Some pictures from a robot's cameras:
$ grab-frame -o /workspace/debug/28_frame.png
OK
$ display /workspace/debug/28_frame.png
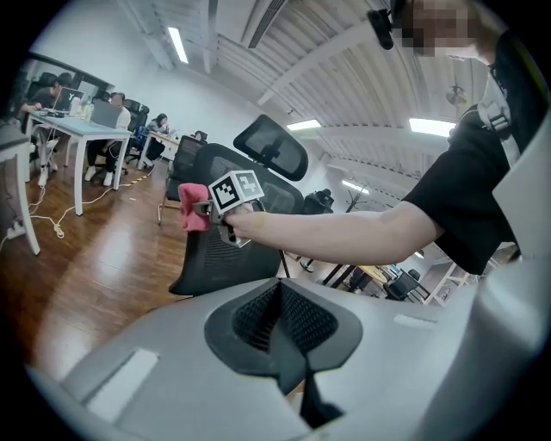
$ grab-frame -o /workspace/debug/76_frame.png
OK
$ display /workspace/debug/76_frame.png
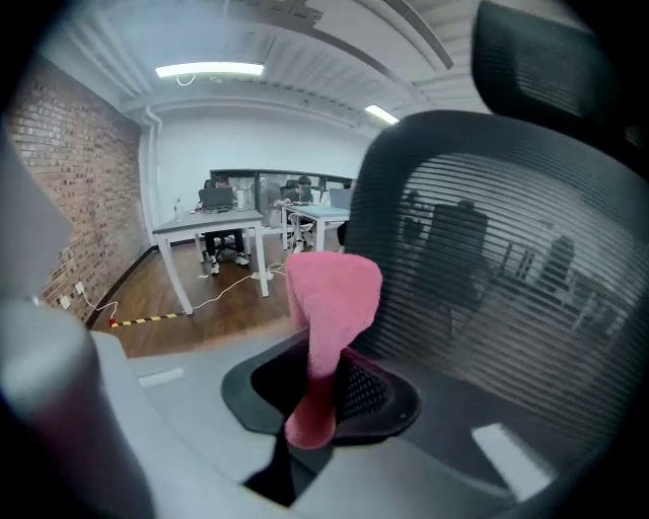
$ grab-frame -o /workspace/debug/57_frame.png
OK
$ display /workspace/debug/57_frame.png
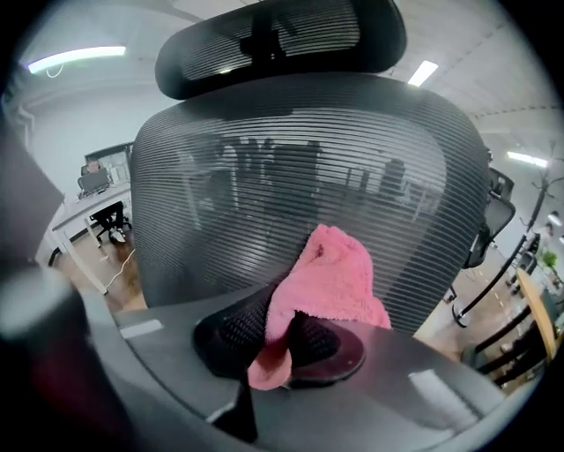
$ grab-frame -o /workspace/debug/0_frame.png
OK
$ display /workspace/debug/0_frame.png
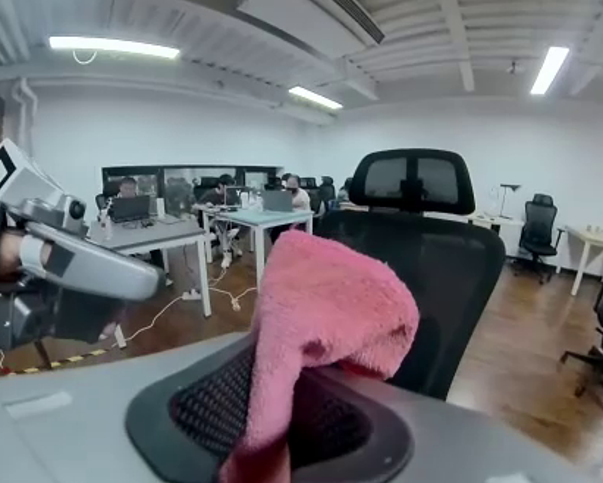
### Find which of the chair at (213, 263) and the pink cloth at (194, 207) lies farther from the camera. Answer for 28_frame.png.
The chair is farther.

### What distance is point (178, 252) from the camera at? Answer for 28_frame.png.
About 40.7 in.

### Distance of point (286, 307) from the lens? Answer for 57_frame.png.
Around 3.2 in.

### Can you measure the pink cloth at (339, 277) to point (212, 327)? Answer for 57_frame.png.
Approximately 3.2 in.

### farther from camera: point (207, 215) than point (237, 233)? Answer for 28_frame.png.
Yes

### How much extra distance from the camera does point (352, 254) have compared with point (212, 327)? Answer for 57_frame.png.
About 1.9 in further away.

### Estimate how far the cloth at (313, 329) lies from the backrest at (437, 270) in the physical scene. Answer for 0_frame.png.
Somewhere around 21.0 in.

